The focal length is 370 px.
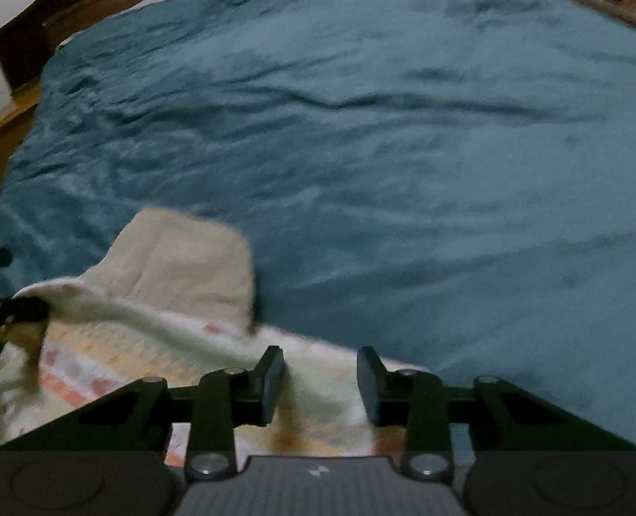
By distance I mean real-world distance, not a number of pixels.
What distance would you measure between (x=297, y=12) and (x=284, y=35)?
10.69 inches

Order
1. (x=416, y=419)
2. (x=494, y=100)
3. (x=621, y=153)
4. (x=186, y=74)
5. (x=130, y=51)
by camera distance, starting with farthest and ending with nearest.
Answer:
(x=130, y=51)
(x=186, y=74)
(x=494, y=100)
(x=621, y=153)
(x=416, y=419)

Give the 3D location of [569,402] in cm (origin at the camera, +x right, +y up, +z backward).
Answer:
(13.1, -7.5, -15.1)

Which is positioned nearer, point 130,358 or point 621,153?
point 130,358

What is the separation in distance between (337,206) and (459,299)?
121mm

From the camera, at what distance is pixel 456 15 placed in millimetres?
716

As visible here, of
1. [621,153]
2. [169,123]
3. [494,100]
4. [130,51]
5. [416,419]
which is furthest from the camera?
[130,51]

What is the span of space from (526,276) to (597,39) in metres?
0.762

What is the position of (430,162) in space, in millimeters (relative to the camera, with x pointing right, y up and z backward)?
(99, 84, -311)

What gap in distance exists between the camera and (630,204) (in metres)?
0.234

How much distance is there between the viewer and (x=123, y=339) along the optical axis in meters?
0.199

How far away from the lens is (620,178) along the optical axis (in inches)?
10.25

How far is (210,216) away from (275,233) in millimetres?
78

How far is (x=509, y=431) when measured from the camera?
0.062 m

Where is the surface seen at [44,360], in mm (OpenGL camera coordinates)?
(-190, -70, -201)

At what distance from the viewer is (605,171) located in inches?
10.66

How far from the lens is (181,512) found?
0.042 m

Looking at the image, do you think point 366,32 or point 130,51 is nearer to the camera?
point 366,32

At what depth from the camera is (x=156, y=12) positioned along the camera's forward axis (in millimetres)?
1137

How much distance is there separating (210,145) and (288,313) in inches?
10.93

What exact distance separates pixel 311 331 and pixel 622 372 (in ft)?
0.616

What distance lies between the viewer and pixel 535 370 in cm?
16.7

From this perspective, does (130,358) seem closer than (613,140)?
Yes
